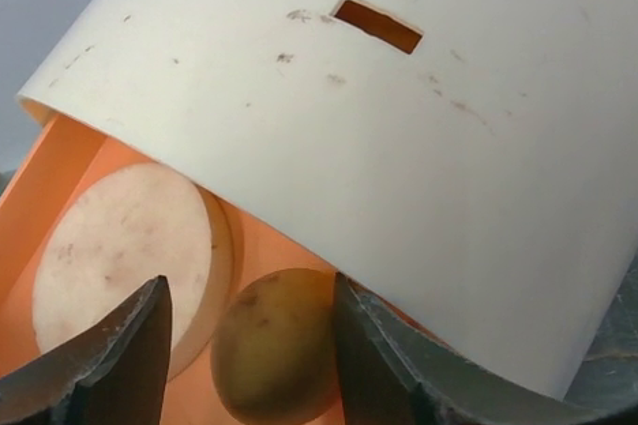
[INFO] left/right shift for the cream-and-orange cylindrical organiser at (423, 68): right: 41 millimeters
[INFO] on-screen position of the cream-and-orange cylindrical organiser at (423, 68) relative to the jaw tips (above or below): above
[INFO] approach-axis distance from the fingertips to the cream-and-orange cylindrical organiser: 35 millimeters
